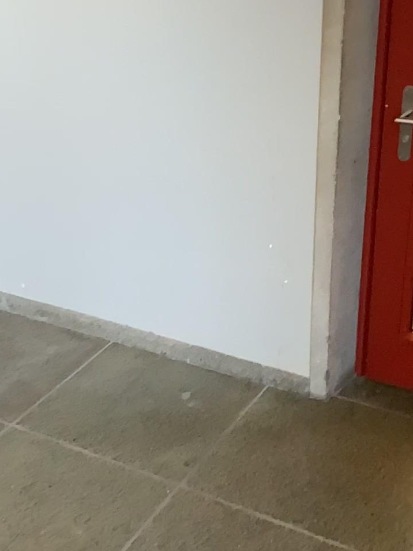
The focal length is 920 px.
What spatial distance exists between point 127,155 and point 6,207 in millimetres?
692

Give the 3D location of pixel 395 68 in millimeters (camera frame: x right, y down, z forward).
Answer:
(569, -620, 2820)

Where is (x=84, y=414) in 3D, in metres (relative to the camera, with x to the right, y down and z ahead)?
(-0.43, 0.49, 3.20)

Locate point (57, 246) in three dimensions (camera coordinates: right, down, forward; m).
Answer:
(-0.59, -0.12, 3.65)

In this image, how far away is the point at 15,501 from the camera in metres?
2.81

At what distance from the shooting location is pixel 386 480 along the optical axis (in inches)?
112

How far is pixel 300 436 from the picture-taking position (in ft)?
10.0

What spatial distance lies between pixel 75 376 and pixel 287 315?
2.75 ft

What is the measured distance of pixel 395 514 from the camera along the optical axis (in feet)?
8.88

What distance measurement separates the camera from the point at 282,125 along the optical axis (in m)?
2.89

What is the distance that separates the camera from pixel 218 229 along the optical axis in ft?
10.5

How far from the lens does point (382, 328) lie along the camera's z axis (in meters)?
3.22

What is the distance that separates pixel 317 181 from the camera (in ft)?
9.38

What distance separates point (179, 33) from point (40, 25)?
561 mm

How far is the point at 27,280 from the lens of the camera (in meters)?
3.81
